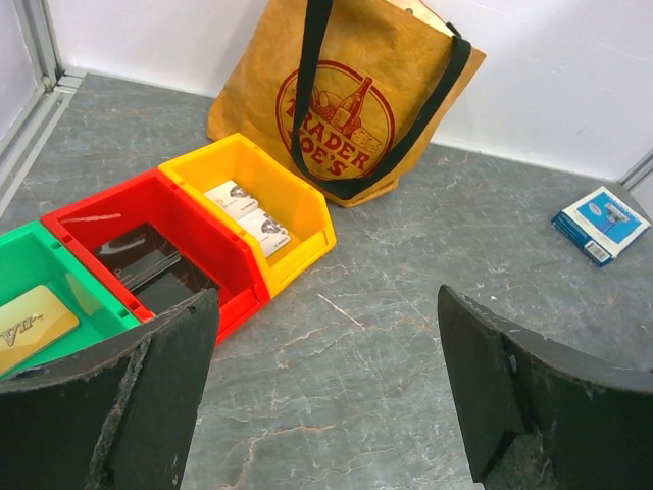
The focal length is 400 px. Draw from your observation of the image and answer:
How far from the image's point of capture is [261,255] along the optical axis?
1.314ft

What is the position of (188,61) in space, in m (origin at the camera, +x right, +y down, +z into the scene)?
(-0.235, -0.300, 0.645)

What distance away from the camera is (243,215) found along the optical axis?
0.509m

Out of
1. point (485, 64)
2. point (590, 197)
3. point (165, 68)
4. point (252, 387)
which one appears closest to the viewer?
point (252, 387)

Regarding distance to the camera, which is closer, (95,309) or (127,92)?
(95,309)

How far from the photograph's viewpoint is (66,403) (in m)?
0.063

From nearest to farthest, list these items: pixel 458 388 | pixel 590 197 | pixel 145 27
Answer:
pixel 458 388
pixel 145 27
pixel 590 197

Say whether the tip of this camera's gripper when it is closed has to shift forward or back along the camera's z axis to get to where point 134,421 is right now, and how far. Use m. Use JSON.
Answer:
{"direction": "back", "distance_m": 0.065}

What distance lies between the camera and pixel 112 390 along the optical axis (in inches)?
3.00

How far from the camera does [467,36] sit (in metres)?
0.656

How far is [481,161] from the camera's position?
2.567 ft

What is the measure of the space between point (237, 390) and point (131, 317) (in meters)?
0.124

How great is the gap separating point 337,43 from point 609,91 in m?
0.629

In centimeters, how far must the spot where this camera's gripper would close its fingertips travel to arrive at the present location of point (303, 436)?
27.2

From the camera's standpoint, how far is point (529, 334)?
0.098 meters

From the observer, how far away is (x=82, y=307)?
358mm

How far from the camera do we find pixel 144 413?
89 millimetres

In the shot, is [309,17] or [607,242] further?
[607,242]

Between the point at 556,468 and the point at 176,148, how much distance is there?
0.582 metres

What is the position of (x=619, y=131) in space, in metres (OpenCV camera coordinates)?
(0.606, -0.243, 0.835)

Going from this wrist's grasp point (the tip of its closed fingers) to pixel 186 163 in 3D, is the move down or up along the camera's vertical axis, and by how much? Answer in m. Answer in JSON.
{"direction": "up", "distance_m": 0.111}

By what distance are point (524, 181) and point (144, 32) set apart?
0.720 m

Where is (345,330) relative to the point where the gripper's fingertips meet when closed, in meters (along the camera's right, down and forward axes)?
(0.016, 0.076, 0.306)

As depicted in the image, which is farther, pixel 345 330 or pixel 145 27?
pixel 145 27

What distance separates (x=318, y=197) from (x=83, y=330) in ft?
0.894

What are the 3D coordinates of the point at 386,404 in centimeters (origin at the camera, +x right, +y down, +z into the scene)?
(5.5, 16.4, 41.3)

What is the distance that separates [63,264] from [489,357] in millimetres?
346
